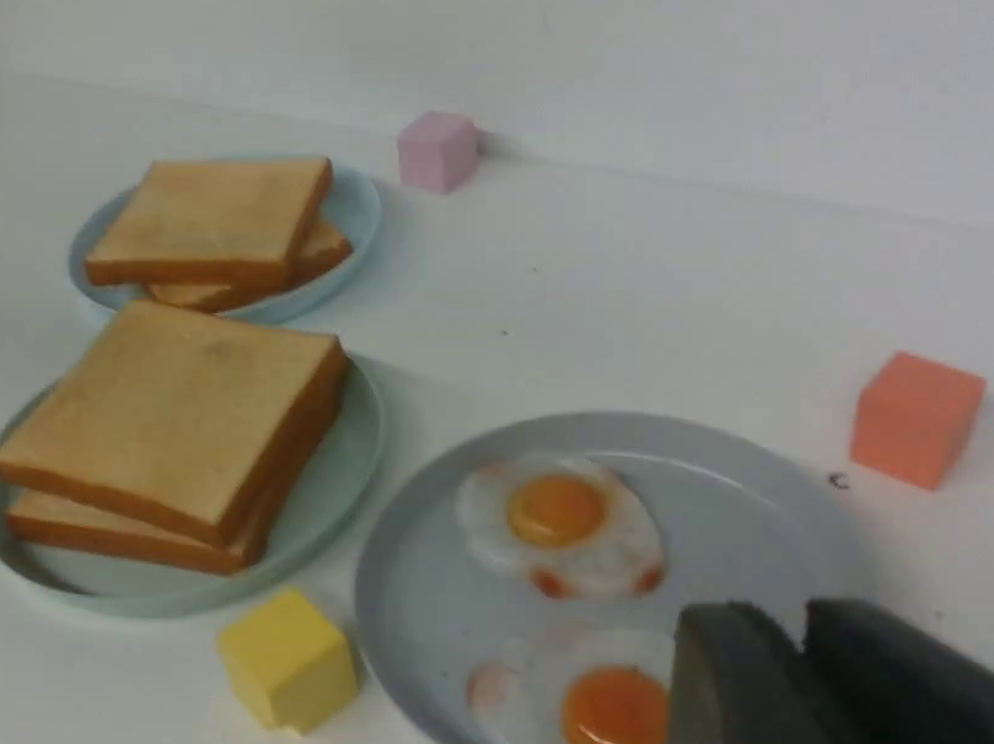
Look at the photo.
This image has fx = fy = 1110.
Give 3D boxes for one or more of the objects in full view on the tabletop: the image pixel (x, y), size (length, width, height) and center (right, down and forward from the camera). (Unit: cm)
yellow cube: [288, 663], [4.0, 3.4, 3.7], [-7.5, 11.1, 39.2] cm
orange cube: [914, 419], [3.8, 3.3, 3.6], [16.4, 2.3, 47.3] cm

